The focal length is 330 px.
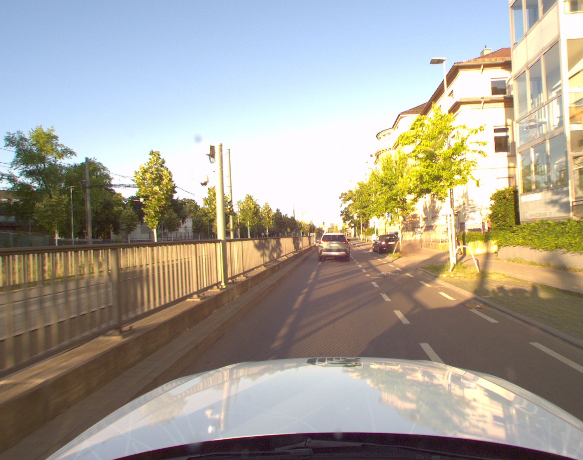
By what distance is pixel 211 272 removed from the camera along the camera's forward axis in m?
6.61

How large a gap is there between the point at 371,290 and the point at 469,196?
16553 mm

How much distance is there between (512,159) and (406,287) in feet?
59.4

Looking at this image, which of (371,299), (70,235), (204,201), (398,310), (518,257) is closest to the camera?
(398,310)

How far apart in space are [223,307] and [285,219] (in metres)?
51.6

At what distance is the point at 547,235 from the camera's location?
10.2 metres

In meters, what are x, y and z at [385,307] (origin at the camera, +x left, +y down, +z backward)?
(-1.93, 1.57, -6.54)

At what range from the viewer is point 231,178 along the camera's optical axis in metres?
32.3

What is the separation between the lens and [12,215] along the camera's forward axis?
211ft

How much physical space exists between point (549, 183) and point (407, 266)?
6.81m

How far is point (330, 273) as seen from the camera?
1264 centimetres

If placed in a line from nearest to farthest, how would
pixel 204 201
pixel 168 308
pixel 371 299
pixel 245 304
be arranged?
1. pixel 168 308
2. pixel 245 304
3. pixel 371 299
4. pixel 204 201

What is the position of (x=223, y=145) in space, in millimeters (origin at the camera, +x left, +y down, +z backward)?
(1452, -1821, -7454)

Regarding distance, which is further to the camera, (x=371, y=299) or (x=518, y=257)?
(x=518, y=257)

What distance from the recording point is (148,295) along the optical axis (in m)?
4.38

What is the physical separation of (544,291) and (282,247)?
1044 cm

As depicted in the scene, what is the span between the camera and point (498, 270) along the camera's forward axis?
10.1 metres

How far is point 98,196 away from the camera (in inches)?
2667

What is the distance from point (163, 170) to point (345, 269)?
1127cm

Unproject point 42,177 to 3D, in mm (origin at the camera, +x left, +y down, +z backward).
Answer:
(43060, -9141, -63411)

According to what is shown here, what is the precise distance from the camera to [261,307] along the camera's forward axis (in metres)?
7.08

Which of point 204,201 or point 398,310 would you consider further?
point 204,201

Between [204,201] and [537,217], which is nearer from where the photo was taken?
[537,217]
